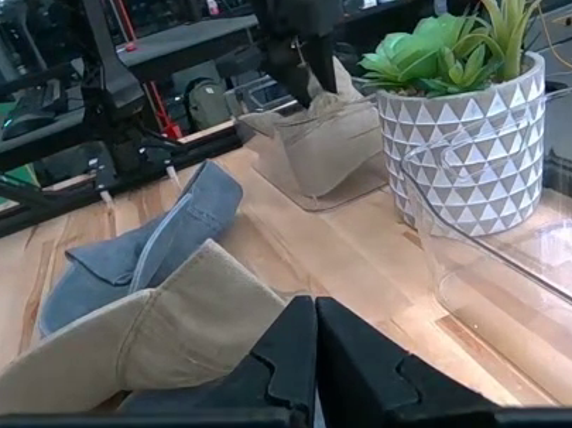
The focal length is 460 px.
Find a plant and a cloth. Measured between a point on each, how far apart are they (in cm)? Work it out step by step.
Plant: pixel (432, 60), depth ≈ 34.8 cm
Cloth: pixel (122, 264), depth ≈ 48.6 cm
Gap across the image ≈ 32.6 cm
Depth gap = 48.6 - 34.8 = 13.8 cm
Distance = √(gap across the image² + depth gap²) = √(32.6² + 13.8²) = 35.4 cm
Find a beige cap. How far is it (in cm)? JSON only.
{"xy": [165, 339], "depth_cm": 25.1}
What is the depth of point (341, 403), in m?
0.081
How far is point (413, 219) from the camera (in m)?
0.419
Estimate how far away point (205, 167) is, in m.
0.461
